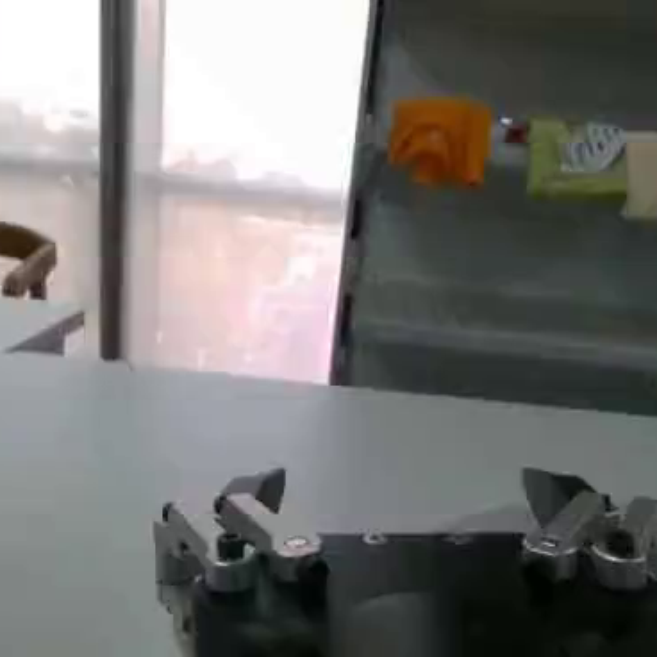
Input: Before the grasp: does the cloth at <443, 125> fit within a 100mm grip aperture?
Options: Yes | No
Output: No
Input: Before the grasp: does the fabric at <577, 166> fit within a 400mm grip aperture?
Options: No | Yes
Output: Yes
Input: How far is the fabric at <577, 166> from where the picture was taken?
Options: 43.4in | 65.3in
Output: 43.4in
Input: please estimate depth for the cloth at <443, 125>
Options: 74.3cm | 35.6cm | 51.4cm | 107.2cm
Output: 107.2cm
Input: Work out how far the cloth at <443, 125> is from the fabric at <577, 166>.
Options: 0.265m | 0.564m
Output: 0.265m
